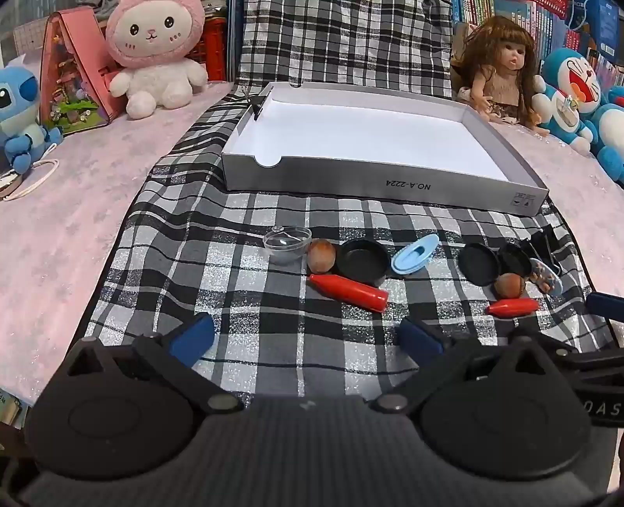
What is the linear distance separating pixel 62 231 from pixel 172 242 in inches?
5.24

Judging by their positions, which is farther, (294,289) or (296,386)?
(294,289)

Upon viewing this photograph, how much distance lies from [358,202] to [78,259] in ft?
0.756

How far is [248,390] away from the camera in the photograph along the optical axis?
0.409 feet

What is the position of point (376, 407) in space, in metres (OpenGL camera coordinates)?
(0.016, -0.037, -0.059)

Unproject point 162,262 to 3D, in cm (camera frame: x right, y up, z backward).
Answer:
(-9.5, -0.9, -17.1)

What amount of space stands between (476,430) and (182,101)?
508mm

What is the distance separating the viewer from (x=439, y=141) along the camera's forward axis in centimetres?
31.7

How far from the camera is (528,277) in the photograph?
0.577 ft

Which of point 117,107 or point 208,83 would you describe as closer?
point 117,107

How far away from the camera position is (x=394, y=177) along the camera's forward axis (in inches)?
8.40

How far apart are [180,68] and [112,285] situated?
1.326 feet

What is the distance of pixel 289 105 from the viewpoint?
0.368 m

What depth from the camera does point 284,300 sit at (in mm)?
163

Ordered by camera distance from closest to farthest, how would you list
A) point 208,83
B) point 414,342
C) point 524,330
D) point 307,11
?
point 414,342, point 524,330, point 307,11, point 208,83

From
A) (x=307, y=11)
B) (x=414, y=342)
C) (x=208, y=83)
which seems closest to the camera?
(x=414, y=342)

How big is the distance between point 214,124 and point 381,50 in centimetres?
33.4

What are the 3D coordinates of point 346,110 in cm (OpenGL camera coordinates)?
(5.1, 18.7, -36.3)

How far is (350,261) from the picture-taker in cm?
17.8

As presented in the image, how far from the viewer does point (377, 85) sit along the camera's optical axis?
0.449 meters

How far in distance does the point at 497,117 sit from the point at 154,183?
1.873 ft

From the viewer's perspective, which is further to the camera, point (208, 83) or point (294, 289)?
point (208, 83)

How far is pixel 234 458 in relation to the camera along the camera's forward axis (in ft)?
0.141
